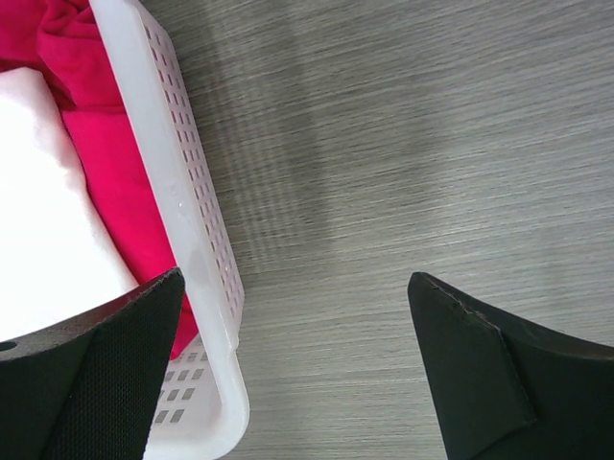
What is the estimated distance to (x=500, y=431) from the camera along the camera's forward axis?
3.28 inches

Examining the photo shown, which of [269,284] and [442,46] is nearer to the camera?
[442,46]

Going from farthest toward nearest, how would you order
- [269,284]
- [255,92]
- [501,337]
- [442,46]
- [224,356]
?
[269,284], [255,92], [442,46], [224,356], [501,337]

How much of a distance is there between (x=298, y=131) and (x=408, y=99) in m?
0.068

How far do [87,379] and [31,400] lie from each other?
1.7 cm

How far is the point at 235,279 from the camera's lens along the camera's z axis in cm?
25.1

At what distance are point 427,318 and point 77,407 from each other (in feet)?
0.339

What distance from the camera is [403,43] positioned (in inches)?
8.25

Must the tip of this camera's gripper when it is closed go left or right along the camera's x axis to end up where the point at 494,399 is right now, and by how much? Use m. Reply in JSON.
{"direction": "right", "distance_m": 0.046}

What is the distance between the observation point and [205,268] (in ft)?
0.512

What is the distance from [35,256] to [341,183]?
19.0 cm

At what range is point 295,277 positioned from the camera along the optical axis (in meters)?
0.266

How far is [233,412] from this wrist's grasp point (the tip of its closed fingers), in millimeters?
76

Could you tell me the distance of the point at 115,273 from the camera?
0.737 feet

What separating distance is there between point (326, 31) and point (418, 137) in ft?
0.267

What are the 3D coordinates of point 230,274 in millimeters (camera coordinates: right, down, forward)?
(-50, 27, 243)

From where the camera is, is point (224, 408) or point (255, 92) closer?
point (224, 408)

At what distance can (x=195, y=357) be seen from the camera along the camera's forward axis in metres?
0.242

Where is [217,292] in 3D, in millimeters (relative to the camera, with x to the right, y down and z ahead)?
(-39, 26, 161)

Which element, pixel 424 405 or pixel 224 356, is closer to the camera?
pixel 224 356

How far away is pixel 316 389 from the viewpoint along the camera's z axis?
11.45 inches

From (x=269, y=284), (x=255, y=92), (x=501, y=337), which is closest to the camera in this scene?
(x=501, y=337)

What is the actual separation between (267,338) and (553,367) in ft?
0.784

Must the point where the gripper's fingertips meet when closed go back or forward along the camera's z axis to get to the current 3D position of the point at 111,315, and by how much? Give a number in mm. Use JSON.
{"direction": "back", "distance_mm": 53}

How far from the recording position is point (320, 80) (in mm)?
224

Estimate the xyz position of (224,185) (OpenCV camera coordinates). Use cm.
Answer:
(-5.6, -3.2, 25.6)

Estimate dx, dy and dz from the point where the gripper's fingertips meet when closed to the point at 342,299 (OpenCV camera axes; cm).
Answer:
(2.7, 2.9, 11.4)
